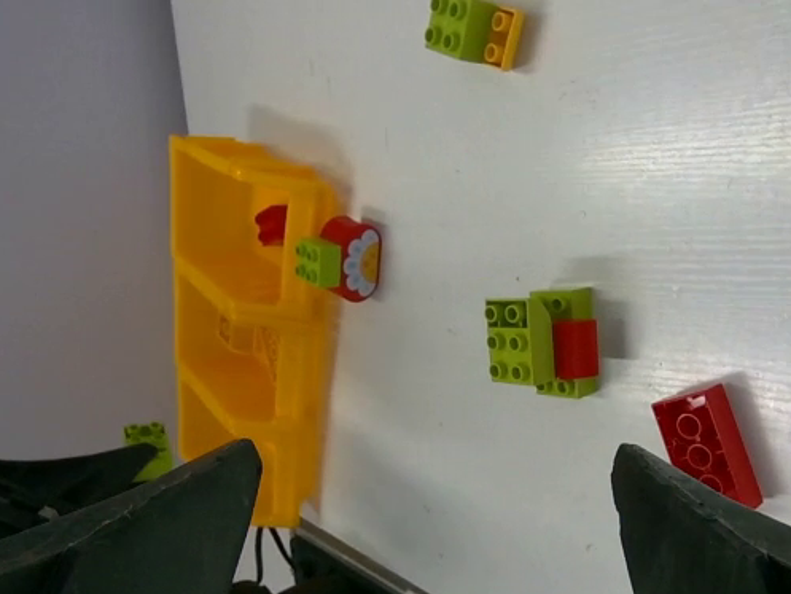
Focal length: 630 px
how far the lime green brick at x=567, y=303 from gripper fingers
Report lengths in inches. 8.8 inches
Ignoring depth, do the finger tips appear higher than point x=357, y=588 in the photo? yes
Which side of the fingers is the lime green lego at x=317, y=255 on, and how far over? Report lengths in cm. 9.9 centimeters to the left
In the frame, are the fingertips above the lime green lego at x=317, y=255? no
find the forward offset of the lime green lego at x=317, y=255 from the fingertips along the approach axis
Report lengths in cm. 28.7 centimeters
